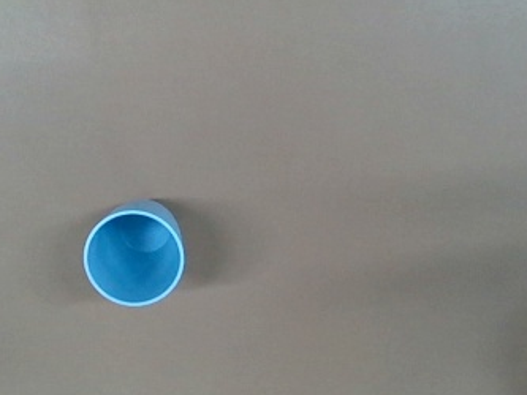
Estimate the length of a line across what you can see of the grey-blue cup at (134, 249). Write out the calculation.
Physical span ≈ 8.8 cm
Edge pixels: (134, 201), (134, 305)
Apparent span = 305 − 201 = 104 px
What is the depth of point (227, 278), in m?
0.591
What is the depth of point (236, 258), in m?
0.587
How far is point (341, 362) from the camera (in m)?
0.607
